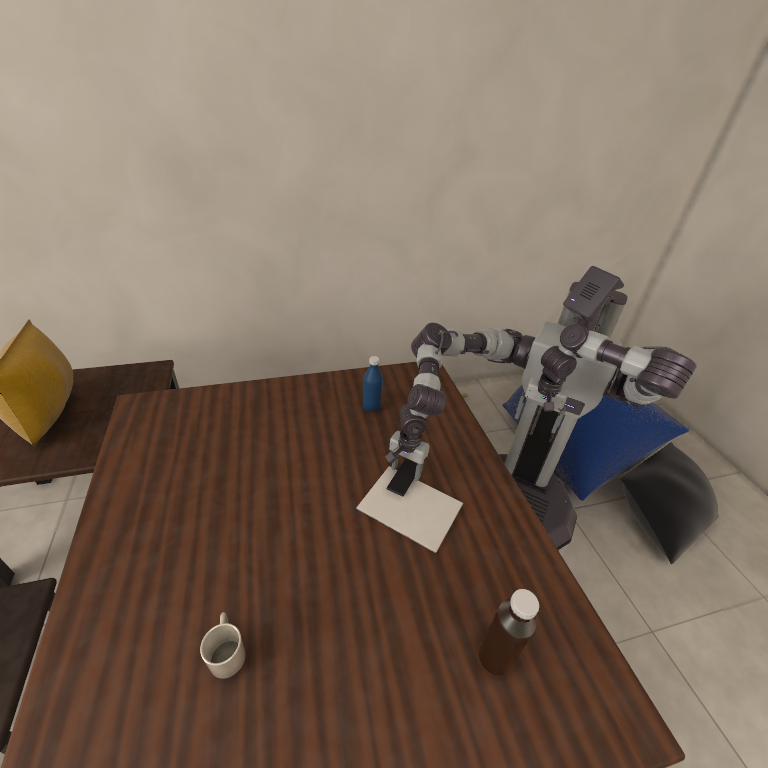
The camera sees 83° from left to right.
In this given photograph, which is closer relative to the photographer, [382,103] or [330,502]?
[330,502]

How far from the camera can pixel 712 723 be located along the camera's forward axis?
1.526m

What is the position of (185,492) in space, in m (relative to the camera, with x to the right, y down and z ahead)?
(-0.589, 0.322, 1.279)

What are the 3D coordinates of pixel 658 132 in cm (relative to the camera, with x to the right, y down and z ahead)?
(142.9, -130.9, 224.5)

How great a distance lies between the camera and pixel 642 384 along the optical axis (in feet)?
3.474

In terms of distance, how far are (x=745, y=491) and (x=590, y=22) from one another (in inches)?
96.91

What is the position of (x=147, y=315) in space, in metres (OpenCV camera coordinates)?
(-1.171, -0.339, 2.135)

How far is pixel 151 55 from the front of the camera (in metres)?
1.555

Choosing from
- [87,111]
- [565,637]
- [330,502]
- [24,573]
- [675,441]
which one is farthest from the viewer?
[675,441]

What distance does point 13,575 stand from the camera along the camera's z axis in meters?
1.785

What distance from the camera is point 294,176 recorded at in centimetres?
192.2

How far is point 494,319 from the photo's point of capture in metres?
2.732

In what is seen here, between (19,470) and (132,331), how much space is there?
90.4 cm

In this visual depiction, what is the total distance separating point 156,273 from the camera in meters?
2.024

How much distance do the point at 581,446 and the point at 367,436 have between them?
1189 millimetres

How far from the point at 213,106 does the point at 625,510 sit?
2.640 metres

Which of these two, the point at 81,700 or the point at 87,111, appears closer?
the point at 81,700

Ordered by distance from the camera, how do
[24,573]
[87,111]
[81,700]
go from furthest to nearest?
[24,573] → [87,111] → [81,700]

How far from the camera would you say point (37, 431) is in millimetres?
1494

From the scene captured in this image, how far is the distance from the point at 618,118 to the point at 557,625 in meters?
2.322

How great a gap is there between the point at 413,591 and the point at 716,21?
109.40 inches

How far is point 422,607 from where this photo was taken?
105.8cm
